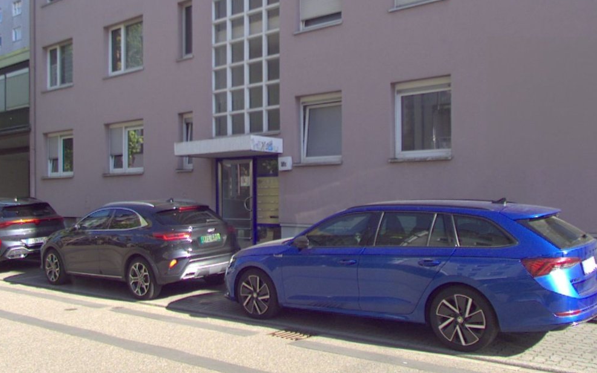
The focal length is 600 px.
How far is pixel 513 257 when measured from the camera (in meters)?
5.99

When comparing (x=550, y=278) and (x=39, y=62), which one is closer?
(x=550, y=278)

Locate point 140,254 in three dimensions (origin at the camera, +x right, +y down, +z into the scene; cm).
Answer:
(-241, 101, 902)

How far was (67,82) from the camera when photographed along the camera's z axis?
60.4 ft

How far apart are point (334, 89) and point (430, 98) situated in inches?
114

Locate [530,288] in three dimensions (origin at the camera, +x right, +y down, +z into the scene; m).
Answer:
(2.13, 0.92, 5.83)

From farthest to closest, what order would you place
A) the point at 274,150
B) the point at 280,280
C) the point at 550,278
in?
the point at 274,150 > the point at 280,280 > the point at 550,278

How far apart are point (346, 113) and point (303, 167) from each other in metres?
1.44

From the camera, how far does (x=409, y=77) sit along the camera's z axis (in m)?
11.3

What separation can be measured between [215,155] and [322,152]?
247 centimetres

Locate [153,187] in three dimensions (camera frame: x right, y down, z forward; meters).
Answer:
(-3.80, 0.02, 15.54)

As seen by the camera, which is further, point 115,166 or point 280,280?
point 115,166

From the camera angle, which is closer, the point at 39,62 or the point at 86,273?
the point at 86,273

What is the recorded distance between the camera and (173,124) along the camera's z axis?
49.6 ft

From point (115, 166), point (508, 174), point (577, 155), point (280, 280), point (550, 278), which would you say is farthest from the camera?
point (115, 166)

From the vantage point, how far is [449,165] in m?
10.9

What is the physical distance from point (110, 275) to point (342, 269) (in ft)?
14.8

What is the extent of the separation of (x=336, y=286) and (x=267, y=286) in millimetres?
982

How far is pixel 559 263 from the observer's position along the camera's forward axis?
5787mm

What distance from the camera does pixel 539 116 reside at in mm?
10272

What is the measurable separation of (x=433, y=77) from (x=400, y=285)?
571 cm

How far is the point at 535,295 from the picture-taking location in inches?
228

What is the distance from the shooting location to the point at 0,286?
1089cm
